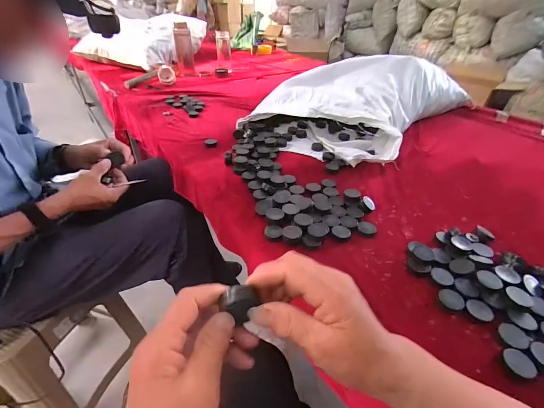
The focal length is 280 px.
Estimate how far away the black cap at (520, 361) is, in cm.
32.4
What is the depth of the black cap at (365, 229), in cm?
50.6
